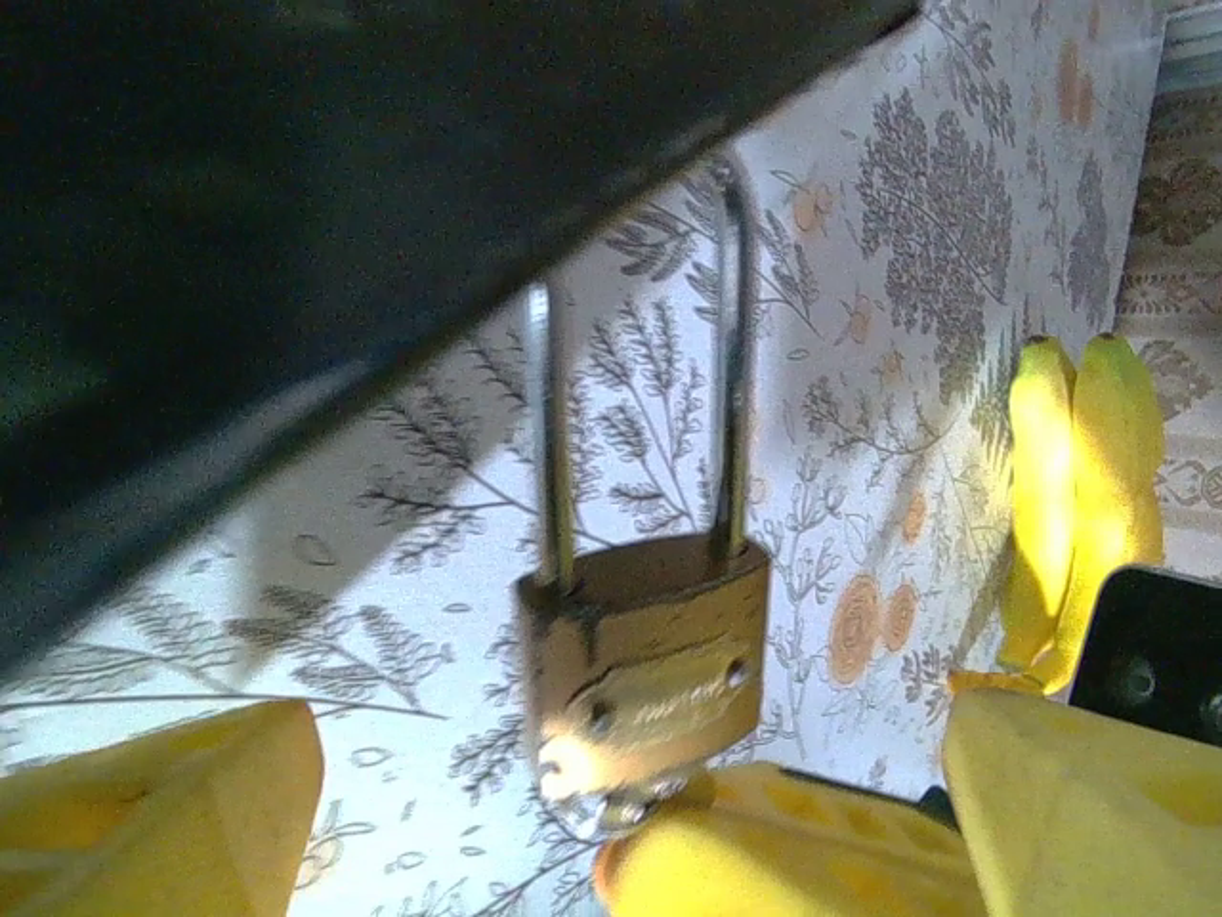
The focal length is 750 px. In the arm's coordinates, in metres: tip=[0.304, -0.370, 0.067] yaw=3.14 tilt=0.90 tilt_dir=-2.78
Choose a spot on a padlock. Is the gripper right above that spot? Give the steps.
Padlock: at (642, 635)
Going straight down, the gripper lands at: (631, 732)
Error right in the picture ≈ -0.003 m
Error up in the picture ≈ 0.015 m
Picture right, in the arm's axes = (cos(yaw), sin(yaw)) = (cos(3.14), sin(3.14)) = (-1.000, 0.002)
Picture up, in the arm's axes = (-sin(yaw), cos(yaw)) = (-0.002, -1.000)
Move = error right × picture right + error up × picture up = -0.003 × (-1.000, 0.002) + 0.015 × (-0.002, -1.000) = (0.003, -0.015) m
Goal = tip + move = (0.304, -0.370) + (0.003, -0.015) = (0.307, -0.385) m
Distance to move = √(0.003² + (-0.015)²) = 0.015 m
Lined up (within 0.02 m)? 0.015 < 0.02, so yes
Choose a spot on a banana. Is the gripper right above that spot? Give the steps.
Banana: at (1041, 390)
Going straight down, the gripper lands at: (631, 732)
Error right in the picture ≈ 0.313 m
Error up in the picture ≈ 0.020 m
Picture right, in the arm's axes = (cos(yaw), sin(yaw)) = (cos(3.14), sin(3.14)) = (-1.000, 0.002)
Picture up, in the arm's axes = (-sin(yaw), cos(yaw)) = (-0.002, -1.000)
Move = error right × picture right + error up × picture up = 0.313 × (-1.000, 0.002) + 0.020 × (-0.002, -1.000) = (-0.313, -0.019) m
Goal = tip + move = (0.304, -0.370) + (-0.313, -0.019) = (-0.009, -0.389) m
Distance to move = √((-0.313)² + (-0.019)²) = 0.314 m
Lined up (within 0.02 m)? 0.314 ≥ 0.02, so no
